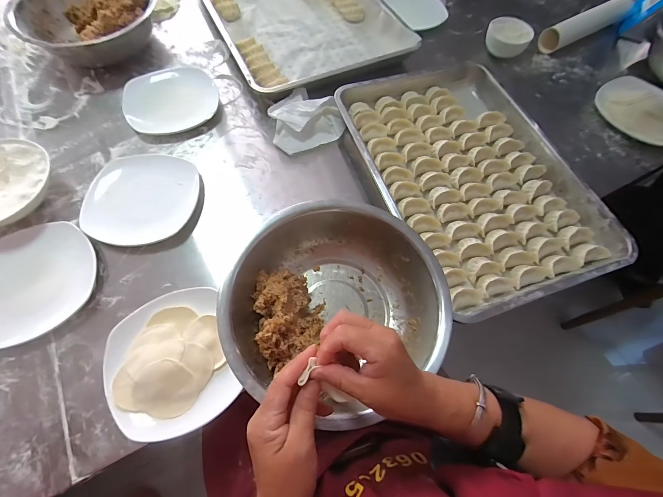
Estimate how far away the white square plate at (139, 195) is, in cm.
52.4
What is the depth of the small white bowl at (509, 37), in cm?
72.2
